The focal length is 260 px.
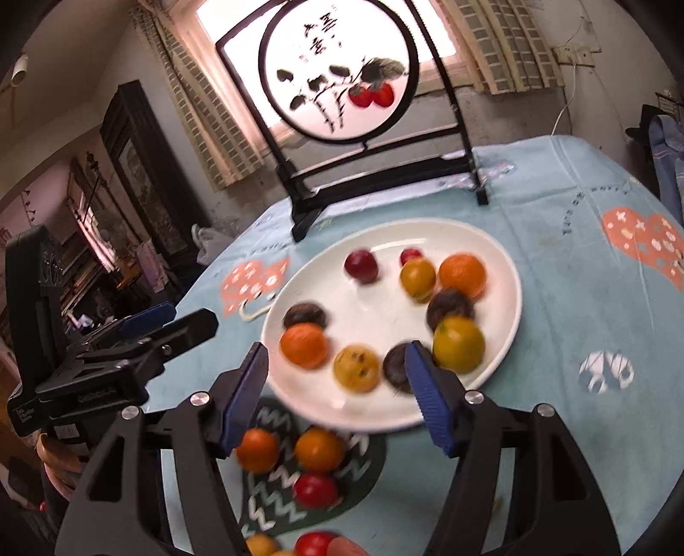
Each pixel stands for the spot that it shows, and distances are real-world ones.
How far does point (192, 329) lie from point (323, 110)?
1.388 ft

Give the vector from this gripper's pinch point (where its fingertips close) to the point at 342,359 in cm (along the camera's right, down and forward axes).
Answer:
(0.2, 2.4, 6.4)

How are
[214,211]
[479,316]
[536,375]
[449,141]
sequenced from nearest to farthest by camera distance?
[536,375] < [479,316] < [449,141] < [214,211]

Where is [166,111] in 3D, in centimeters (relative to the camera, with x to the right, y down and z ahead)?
(-104.2, -101.4, 108.8)

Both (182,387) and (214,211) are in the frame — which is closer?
(182,387)

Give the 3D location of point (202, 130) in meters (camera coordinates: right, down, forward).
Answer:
(-0.617, -0.673, 0.932)

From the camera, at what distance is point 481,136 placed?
0.788 m

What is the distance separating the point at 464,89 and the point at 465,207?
72.7 centimetres

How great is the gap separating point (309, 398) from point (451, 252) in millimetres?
211

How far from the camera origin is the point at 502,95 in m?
0.639

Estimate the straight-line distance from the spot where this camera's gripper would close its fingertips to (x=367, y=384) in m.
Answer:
0.076

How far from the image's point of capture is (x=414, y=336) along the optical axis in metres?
0.221

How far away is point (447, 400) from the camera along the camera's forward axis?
0.074 meters

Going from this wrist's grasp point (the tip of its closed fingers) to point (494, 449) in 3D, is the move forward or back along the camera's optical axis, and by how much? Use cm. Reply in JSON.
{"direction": "back", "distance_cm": 8.0}

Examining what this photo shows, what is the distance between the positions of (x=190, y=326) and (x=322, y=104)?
423 millimetres

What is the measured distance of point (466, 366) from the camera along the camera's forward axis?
6.20 inches

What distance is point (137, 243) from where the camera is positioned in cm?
174.9

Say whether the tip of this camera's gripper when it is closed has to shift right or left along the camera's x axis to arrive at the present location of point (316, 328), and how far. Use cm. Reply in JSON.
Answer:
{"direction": "left", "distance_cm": 2.2}

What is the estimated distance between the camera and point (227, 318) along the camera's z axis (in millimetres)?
387

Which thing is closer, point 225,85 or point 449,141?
point 449,141

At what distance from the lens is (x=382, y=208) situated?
0.450m

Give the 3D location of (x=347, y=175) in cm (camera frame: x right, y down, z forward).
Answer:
(4.0, -46.2, 111.0)

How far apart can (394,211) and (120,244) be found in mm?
2586

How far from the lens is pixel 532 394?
0.435 feet

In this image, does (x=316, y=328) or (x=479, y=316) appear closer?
(x=479, y=316)

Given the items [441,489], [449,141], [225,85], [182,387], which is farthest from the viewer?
[225,85]

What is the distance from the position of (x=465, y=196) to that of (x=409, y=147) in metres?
0.692
